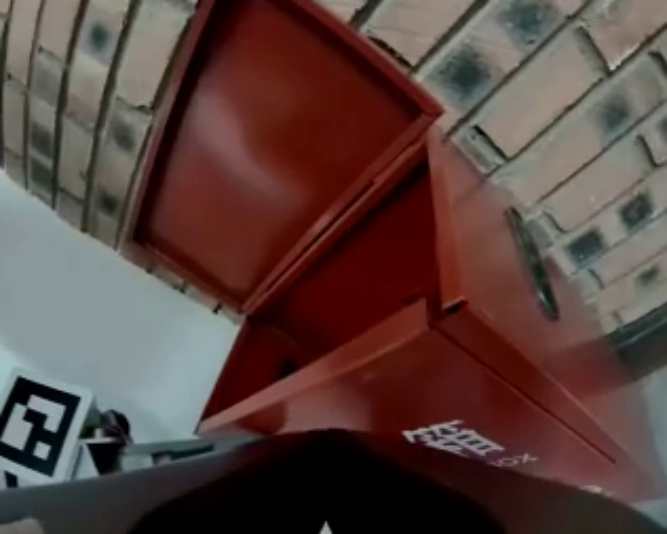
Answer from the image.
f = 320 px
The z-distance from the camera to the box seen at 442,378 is 12.4 cm.
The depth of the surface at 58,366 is 33.5 cm.
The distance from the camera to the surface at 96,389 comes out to 34.9 cm.
